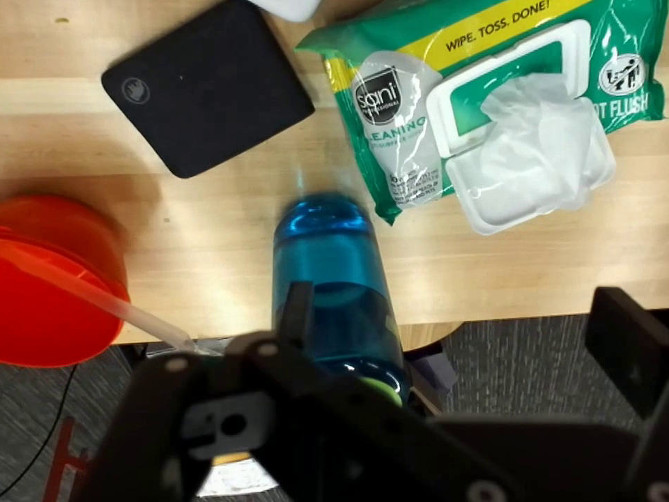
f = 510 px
Input: what is distance of the point at [113, 302] to the camera
Give it in meters. A rough figure will do. Tell me briefly.
Output: I'd estimate 0.39m.
Input: what is distance of the point at [205, 404] to the camera
Give it in meters. A rough figure will do. Tell me briefly.
Output: I'd estimate 0.11m.
Input: what is distance of the point at [198, 147] to the camera
Give it in meters. A rough figure will do. Tell me briefly.
Output: I'd estimate 0.38m.
Input: what is distance of the point at [326, 168] to the camera
Give it in meters. A rough figure will do. Tell me briefly.
Output: I'd estimate 0.42m.
